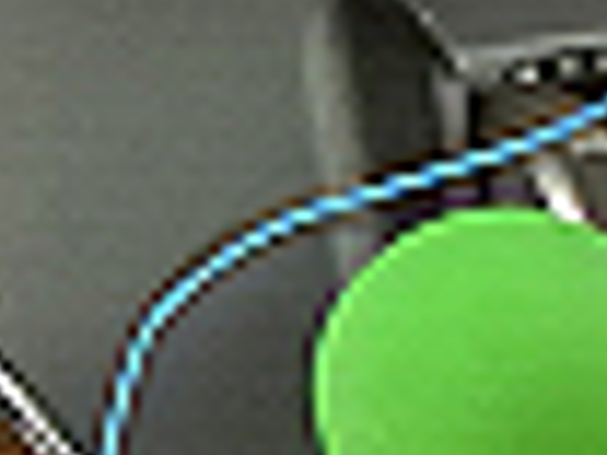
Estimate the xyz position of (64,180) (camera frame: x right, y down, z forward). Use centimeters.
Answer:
(-9.3, -1.8, 40.5)

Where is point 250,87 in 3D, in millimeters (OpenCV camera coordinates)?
(-22, -56, 424)

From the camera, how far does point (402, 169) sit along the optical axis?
436 mm

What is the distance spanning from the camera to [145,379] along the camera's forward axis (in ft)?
1.323

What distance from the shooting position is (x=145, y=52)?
1.359ft

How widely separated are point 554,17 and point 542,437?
15.37 inches

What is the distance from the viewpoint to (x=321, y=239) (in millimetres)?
420

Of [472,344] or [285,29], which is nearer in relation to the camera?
[472,344]

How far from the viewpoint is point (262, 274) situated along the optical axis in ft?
1.360

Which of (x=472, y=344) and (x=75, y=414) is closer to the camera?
(x=472, y=344)

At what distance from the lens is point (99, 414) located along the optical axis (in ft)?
1.318

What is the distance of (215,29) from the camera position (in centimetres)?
42.2

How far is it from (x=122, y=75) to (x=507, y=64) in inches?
7.04

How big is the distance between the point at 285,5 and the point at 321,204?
0.083m

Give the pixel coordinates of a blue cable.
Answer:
[192,285]

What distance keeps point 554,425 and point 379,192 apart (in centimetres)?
28.0

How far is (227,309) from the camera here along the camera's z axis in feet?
1.348
